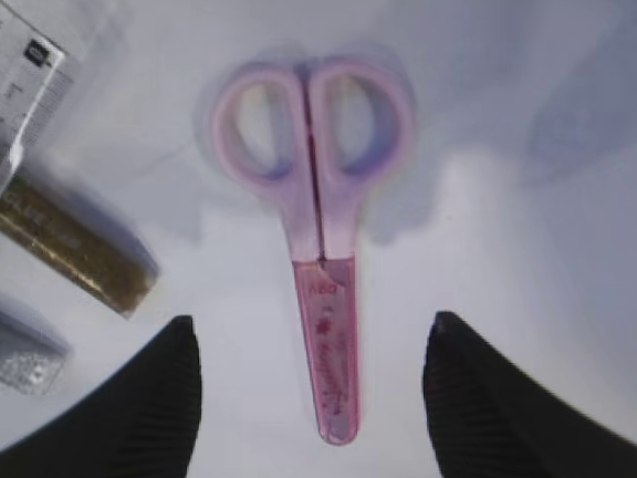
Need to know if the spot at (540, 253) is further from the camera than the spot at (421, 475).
no

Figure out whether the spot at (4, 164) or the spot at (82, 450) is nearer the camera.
The spot at (82, 450) sits closer.

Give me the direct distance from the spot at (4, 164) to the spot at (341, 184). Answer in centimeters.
9.1 centimeters

